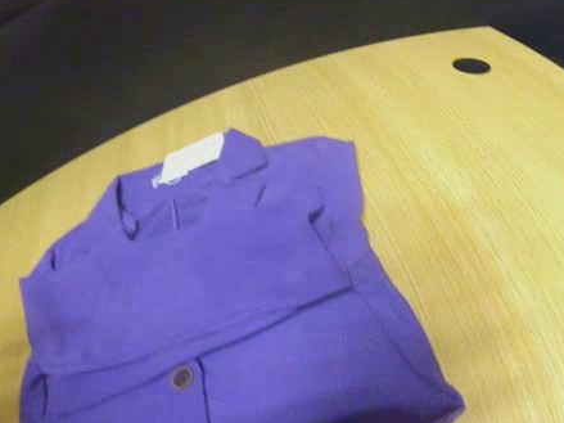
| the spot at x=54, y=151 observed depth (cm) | 61.5 |
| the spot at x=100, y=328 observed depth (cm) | 34.5 |
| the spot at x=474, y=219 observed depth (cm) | 33.5 |
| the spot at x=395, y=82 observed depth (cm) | 52.1 |
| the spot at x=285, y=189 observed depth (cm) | 41.7 |
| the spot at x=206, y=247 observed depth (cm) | 39.3 |
